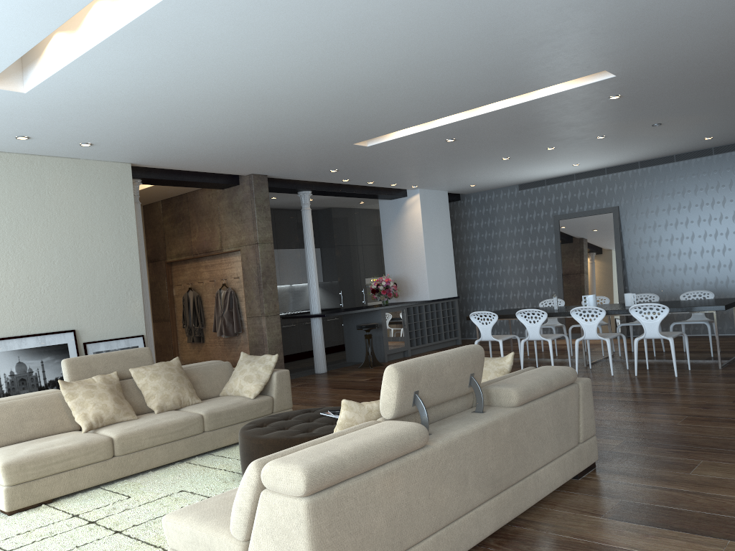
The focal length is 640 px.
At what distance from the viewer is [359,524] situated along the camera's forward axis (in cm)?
243

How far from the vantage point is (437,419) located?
3326 mm

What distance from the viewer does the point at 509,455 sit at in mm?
3305

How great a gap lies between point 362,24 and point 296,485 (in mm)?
2982

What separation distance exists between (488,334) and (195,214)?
15.5 ft

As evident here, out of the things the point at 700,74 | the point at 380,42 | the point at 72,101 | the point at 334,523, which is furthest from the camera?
the point at 700,74

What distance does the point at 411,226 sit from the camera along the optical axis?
11.8m

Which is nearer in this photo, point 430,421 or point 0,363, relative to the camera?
point 430,421

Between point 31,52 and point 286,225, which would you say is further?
point 286,225

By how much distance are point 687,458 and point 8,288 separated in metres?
6.17

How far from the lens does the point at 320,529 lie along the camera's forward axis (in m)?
2.28

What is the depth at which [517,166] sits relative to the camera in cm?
1026

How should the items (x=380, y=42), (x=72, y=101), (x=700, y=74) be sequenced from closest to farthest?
(x=380, y=42) < (x=72, y=101) < (x=700, y=74)

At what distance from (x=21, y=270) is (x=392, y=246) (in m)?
6.99

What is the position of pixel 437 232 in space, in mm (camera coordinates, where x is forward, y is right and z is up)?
(12025, 1322, 820)

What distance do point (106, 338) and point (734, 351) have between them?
25.7 feet

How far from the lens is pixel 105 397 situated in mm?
5149

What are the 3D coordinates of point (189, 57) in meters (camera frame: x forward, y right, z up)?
(4.38, -1.23, 1.50)

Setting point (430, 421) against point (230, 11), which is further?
point (230, 11)

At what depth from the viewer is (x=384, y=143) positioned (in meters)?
7.62

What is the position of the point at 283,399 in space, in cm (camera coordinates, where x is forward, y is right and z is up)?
(603, -79, -118)

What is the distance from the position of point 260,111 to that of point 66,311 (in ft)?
10.0

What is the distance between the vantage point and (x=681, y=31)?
4768mm
